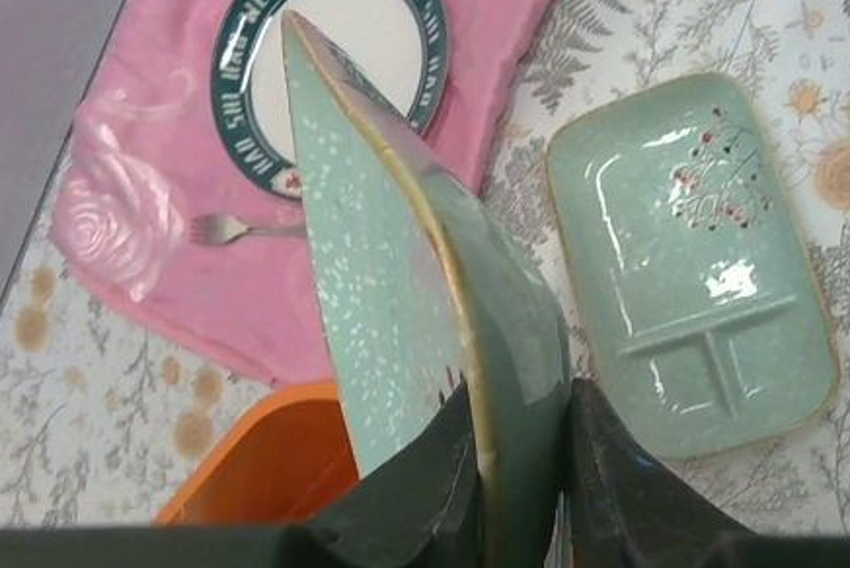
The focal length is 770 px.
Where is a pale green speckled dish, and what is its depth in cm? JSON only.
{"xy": [700, 305], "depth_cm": 46.3}
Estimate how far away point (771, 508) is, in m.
0.451
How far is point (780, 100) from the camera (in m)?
0.462
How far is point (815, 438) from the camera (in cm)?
44.5
